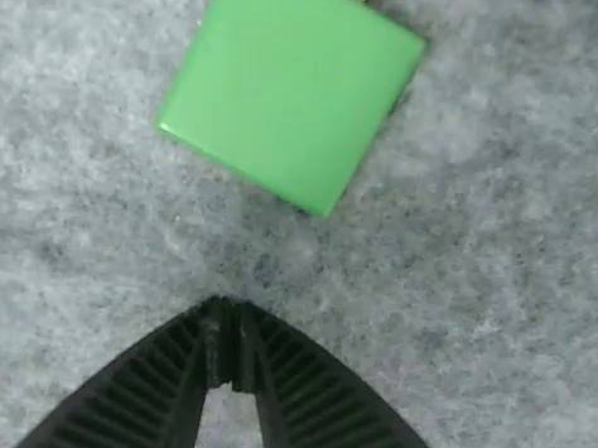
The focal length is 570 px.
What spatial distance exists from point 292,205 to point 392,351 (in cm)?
3.8

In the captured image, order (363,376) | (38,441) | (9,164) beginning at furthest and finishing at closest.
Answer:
(363,376), (9,164), (38,441)

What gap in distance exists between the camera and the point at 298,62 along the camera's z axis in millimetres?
95

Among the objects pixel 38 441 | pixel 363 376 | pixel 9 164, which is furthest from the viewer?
pixel 363 376

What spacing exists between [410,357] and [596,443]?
4.9 centimetres

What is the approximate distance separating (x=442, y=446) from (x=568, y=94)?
7.8 cm

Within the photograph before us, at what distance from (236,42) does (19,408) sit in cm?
8.7

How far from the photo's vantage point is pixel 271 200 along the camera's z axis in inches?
4.34

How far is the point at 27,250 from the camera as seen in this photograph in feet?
0.354

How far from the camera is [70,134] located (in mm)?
103

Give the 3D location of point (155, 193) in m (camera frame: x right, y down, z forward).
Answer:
(-0.027, -0.006, 0.108)

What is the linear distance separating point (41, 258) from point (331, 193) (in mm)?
58

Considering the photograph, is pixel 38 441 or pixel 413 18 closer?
pixel 38 441

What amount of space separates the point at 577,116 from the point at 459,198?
2.6 cm

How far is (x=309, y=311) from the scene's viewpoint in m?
0.118

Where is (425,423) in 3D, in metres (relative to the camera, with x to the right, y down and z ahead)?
(0.027, 0.043, 0.128)

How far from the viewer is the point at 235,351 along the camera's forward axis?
0.368ft

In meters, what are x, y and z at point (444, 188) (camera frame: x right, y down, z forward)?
(0.028, -0.007, 0.113)

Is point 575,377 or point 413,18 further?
point 575,377

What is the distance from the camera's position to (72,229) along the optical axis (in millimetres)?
108

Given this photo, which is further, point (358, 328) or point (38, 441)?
point (358, 328)

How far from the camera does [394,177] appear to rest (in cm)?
11.1

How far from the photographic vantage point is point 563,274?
0.121 m
